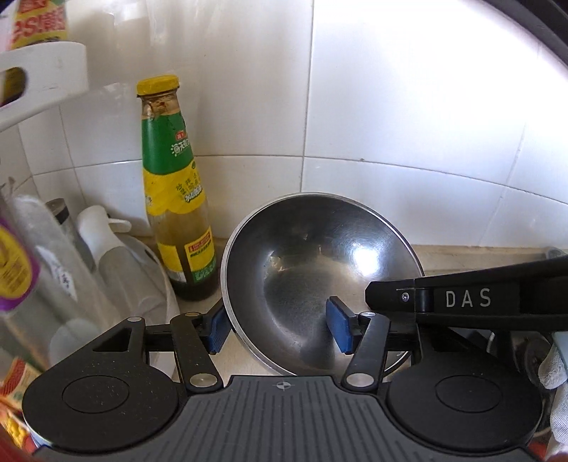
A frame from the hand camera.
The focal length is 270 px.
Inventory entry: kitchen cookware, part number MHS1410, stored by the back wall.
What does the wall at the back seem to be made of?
White glossy tiles
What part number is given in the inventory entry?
The part number is MHS1410.
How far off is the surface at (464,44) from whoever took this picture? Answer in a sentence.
The distance from the camera to the surface at (464,44) comes out to 18.9 centimetres.
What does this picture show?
A black gripper holds a shiny dark grey bowl or pot in front of a white tiled wall, with bottles and other kitchen items around it.
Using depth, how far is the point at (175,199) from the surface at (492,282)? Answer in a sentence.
The surface at (492,282) lies at a distance from the point at (175,199) of about 24.5 centimetres.
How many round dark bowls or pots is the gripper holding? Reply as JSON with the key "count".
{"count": 1}
